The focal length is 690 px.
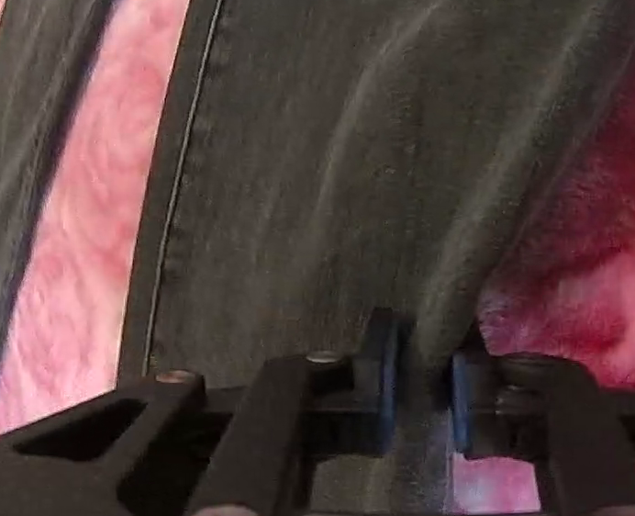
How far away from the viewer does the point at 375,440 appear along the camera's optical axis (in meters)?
0.102

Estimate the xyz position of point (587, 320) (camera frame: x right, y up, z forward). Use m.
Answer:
(0.059, -0.015, 0.143)

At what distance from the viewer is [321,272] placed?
0.592ft

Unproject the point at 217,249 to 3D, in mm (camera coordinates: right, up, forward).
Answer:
(-33, 2, 220)

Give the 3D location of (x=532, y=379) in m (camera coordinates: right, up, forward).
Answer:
(0.031, -0.019, 0.097)

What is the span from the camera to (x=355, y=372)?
11.1 cm

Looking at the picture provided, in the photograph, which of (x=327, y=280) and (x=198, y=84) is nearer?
(x=327, y=280)

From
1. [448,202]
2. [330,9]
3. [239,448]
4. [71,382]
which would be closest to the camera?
[239,448]

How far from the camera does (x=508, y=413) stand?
95mm

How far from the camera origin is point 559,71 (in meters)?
0.134

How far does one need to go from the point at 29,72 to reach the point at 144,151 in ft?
0.496

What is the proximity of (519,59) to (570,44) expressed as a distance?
0.013 m

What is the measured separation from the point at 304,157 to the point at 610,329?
97mm

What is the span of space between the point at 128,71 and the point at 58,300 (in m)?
0.116

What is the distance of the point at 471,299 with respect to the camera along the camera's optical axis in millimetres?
141

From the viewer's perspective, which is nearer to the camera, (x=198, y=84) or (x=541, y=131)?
(x=541, y=131)

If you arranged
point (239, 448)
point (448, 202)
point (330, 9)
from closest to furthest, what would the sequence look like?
point (239, 448) < point (448, 202) < point (330, 9)

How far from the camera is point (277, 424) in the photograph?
8.7 centimetres

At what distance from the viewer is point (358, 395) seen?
0.105m

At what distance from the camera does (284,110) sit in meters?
0.202

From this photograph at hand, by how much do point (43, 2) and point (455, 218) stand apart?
309 millimetres

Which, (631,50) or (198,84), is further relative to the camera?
(198,84)

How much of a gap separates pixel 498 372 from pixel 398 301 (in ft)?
0.201
